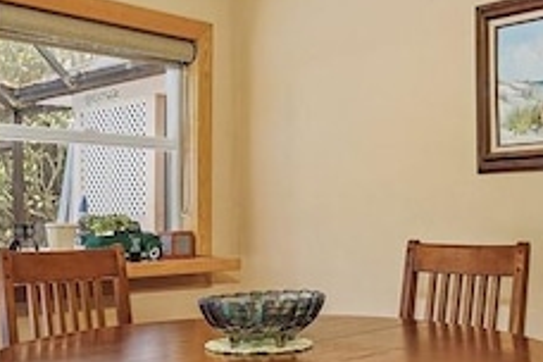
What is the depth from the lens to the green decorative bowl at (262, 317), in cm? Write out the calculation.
Opposite edges: (198, 306), (325, 301)
True size across the view ~ 27.2 cm
Apparent size = sqrt((325 - 198)**2 + (306 - 301)**2) = 127 px
Focal length ~ 760 px
Depth = focal length * true size / apparent size = 760 * 27.2 / 127 = 162.8 cm
